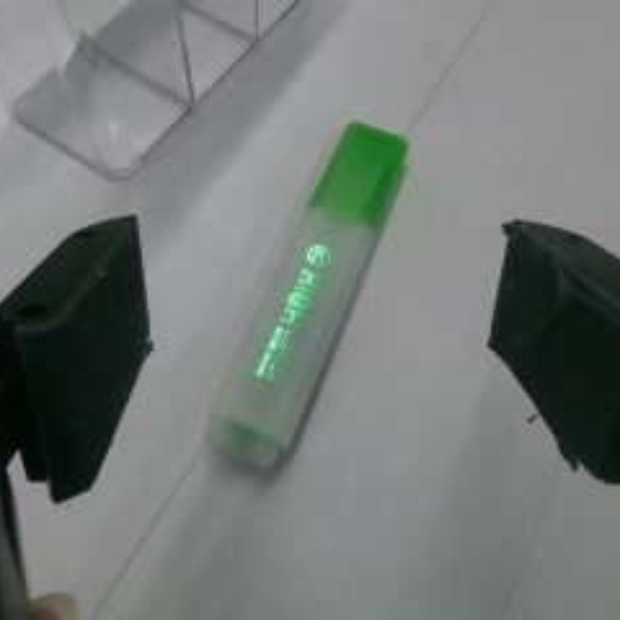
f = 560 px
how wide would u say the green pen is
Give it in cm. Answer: I'd say 2.6 cm.
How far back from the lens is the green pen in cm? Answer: It's roughly 16.9 cm from the lens.
